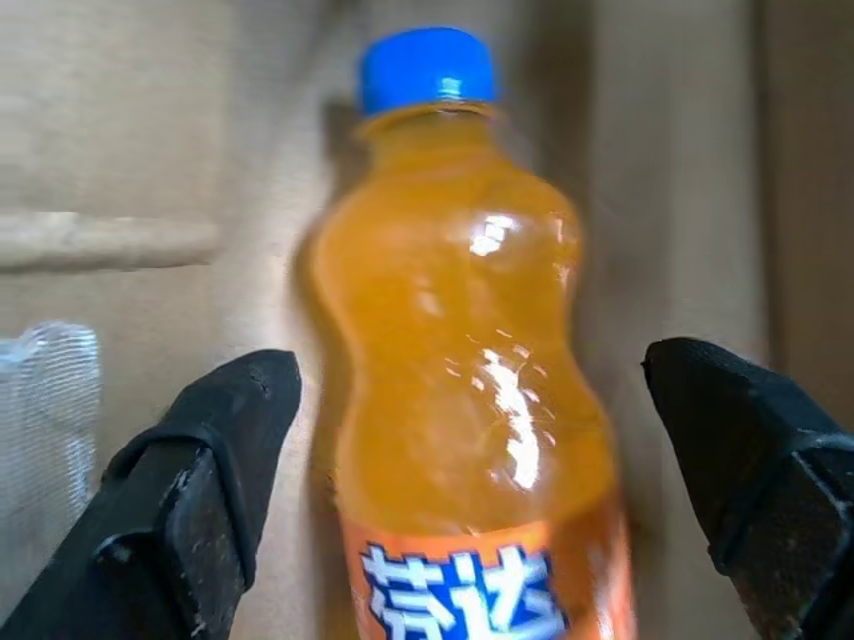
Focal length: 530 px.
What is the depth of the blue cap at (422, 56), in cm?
11.2
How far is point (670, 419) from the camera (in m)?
0.09
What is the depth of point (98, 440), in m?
0.09
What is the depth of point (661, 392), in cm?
9.6
